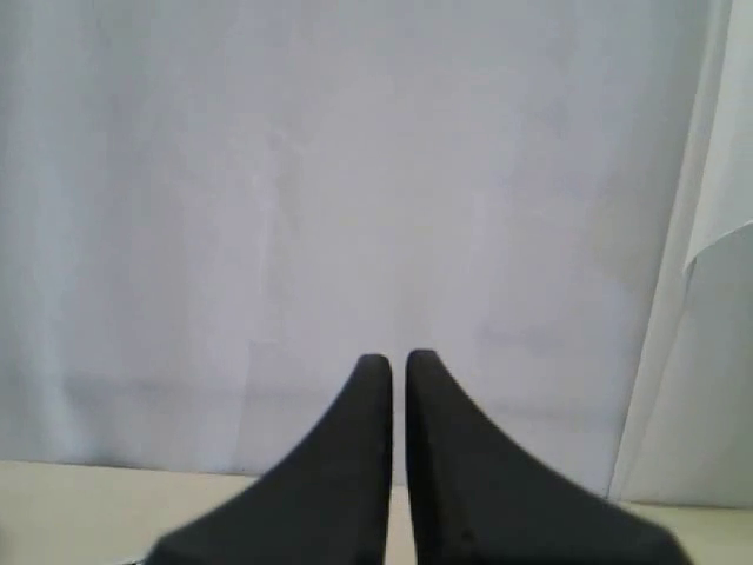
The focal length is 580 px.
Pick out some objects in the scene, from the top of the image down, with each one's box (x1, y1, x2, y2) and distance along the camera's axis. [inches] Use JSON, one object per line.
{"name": "white curtain", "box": [0, 0, 718, 493], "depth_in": 27.2}
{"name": "white curtain", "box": [611, 0, 753, 506], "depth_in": 27.8}

